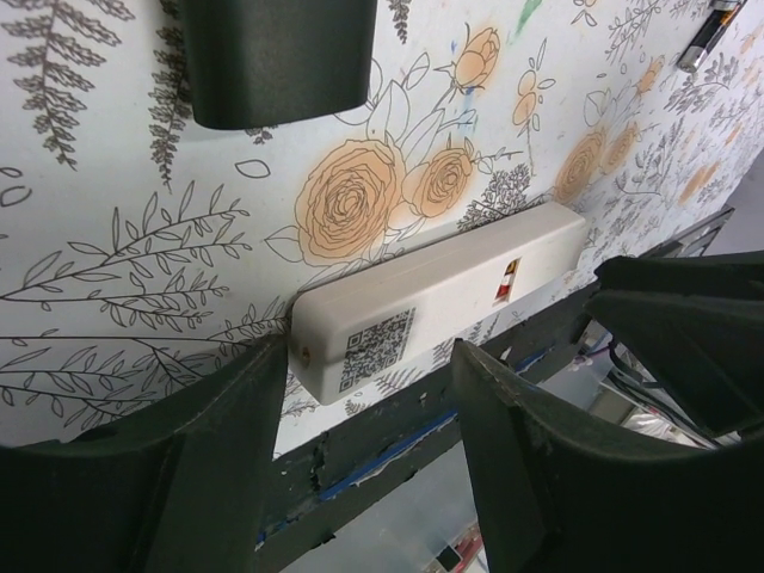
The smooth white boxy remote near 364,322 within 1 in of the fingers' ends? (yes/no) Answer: yes
